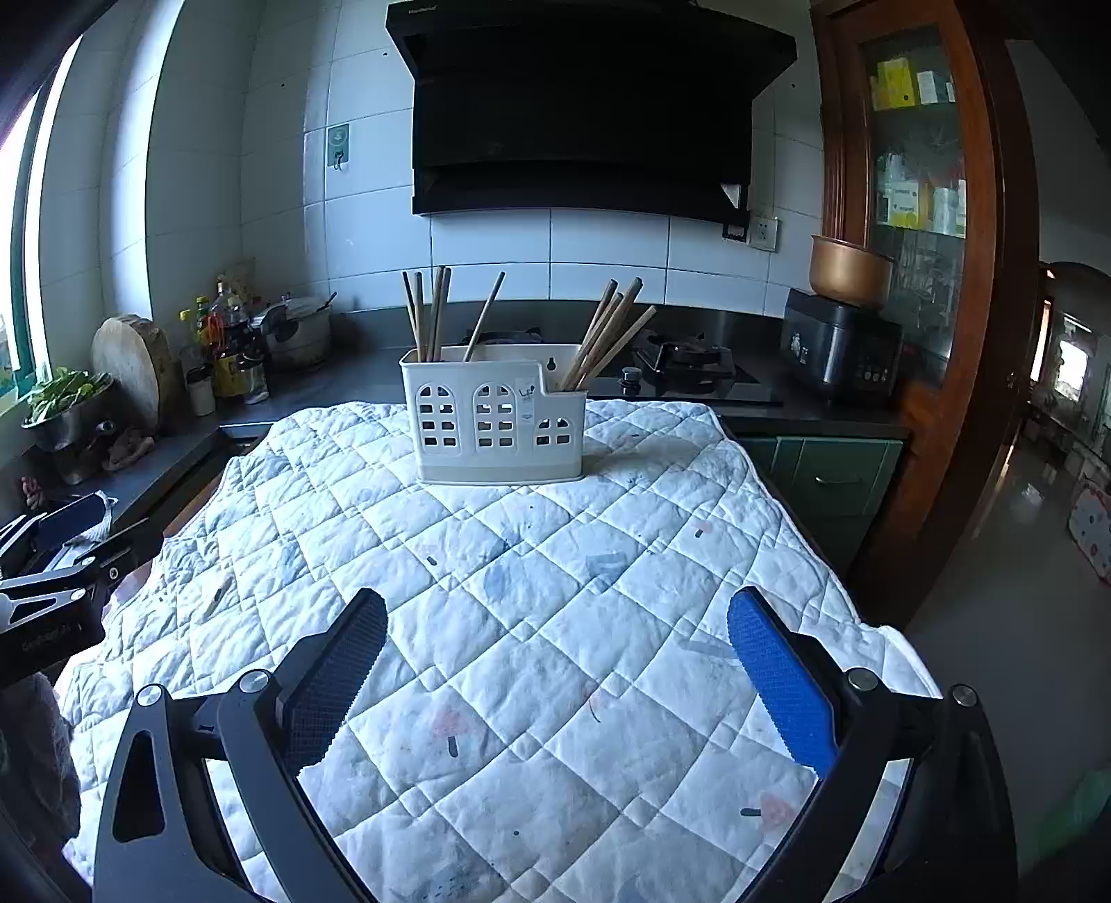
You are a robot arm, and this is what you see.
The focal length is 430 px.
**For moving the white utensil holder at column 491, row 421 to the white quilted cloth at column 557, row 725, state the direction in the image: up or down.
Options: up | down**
down

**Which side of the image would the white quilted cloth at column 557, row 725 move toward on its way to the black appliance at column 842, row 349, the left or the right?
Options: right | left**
right

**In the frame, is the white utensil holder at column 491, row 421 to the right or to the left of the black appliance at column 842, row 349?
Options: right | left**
left

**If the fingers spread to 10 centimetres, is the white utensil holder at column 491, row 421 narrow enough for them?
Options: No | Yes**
No

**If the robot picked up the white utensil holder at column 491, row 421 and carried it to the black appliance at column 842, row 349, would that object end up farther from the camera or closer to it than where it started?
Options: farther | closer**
farther

